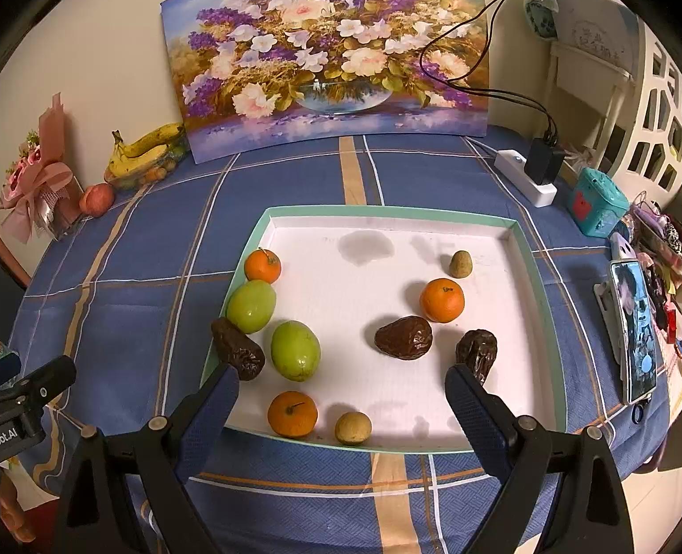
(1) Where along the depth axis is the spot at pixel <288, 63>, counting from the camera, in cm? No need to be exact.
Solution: Approximately 35 centimetres.
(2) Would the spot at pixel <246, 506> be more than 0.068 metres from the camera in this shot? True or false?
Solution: true
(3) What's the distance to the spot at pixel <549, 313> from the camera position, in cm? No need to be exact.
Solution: It's about 19 centimetres away.
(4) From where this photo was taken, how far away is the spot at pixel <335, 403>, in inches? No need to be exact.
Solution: Roughly 8 inches from the viewpoint.
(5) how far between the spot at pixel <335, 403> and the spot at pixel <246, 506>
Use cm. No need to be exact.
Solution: About 11 centimetres.
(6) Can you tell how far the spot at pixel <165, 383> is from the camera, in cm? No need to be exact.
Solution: It's roughly 21 centimetres from the lens.
